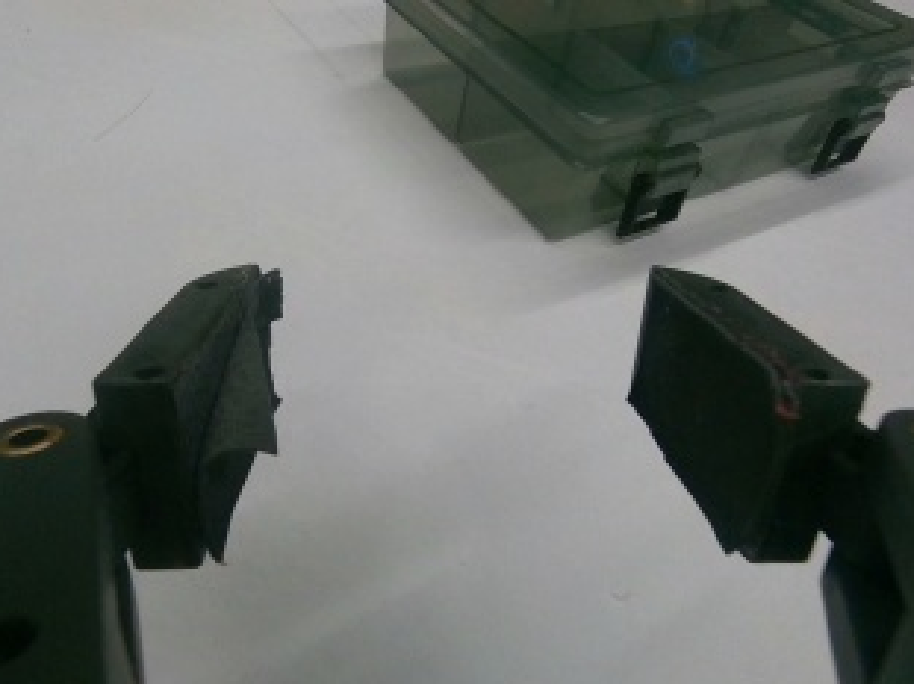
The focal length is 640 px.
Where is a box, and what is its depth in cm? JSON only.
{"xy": [664, 101], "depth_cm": 20.2}
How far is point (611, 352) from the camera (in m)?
0.194
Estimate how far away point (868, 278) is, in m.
0.238
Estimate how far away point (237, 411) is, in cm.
9.2
